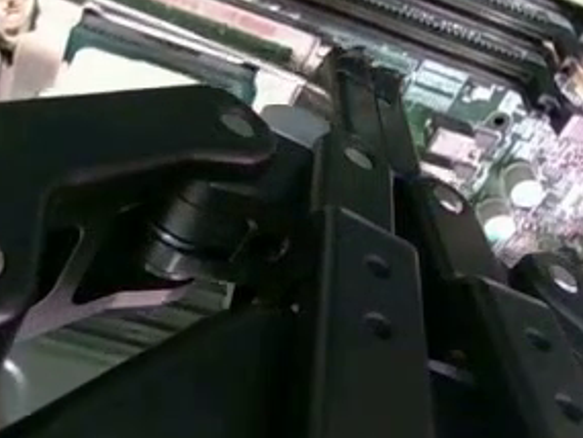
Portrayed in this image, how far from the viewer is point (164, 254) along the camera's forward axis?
0.11m

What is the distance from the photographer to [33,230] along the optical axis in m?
0.08

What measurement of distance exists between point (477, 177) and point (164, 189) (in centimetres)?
11.7

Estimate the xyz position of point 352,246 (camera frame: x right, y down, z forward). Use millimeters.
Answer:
(7, 3, 96)

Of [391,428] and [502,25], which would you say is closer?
[391,428]

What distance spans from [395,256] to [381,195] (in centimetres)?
1.9

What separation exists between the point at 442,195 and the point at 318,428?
0.07 metres

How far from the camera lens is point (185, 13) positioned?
17.3 cm

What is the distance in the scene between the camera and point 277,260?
0.365 ft

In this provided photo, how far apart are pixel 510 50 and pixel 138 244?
10.6 cm

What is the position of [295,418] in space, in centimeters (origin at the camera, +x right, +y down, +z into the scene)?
(0.0, 1.8, 7.4)

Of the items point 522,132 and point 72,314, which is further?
point 522,132

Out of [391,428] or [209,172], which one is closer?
[391,428]

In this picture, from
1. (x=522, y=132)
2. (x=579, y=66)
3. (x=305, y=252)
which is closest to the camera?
(x=305, y=252)

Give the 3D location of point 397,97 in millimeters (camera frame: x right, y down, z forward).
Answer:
(20, -23, 151)

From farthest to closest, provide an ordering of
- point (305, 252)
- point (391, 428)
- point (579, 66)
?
point (579, 66)
point (305, 252)
point (391, 428)

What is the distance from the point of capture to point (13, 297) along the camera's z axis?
74 millimetres

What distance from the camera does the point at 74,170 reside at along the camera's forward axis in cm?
9.0

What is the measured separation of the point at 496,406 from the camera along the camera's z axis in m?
0.09

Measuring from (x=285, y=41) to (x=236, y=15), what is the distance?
12 mm

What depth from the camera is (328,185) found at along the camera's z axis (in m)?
0.11

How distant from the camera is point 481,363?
3.71 inches

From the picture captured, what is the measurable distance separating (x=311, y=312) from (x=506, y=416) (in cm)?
2.3
